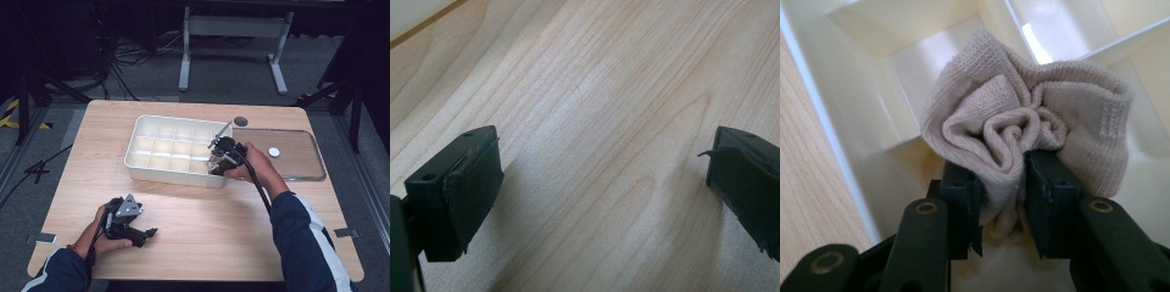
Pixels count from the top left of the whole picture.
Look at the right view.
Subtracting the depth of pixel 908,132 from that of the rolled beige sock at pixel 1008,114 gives -6.2 centimeters.
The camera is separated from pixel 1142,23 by 12.7 centimeters.
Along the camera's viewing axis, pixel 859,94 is 9.8 centimeters out.
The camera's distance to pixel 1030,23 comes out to 14.6 centimeters.
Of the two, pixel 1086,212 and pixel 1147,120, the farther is pixel 1147,120.
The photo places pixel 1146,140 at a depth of 14.0 centimeters.
